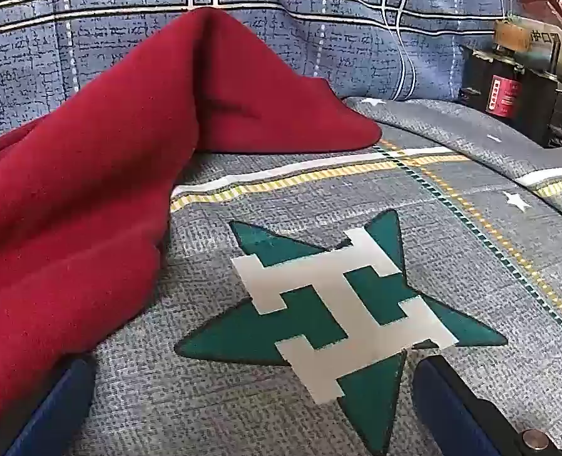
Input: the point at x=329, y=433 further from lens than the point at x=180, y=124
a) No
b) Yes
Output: a
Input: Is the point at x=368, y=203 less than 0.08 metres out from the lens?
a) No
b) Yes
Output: a
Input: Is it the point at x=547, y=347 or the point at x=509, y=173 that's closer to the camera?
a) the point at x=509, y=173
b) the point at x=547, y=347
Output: b
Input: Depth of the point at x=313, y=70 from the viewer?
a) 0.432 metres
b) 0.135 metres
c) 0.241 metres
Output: c
